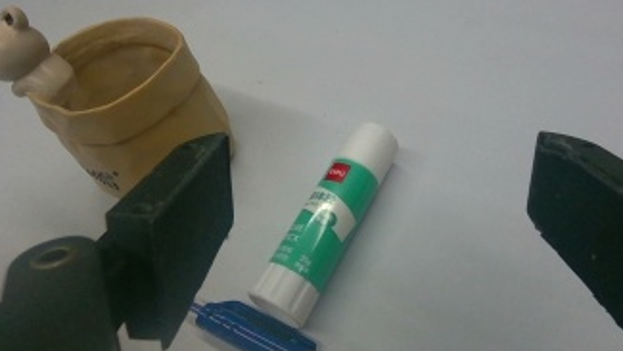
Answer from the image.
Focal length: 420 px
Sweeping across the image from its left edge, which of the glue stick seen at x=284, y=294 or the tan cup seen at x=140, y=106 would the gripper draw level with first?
the tan cup
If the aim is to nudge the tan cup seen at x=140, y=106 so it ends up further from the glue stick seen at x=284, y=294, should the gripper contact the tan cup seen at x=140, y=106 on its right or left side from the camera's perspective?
right
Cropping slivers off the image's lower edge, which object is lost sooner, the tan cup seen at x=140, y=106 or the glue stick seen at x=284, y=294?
the glue stick
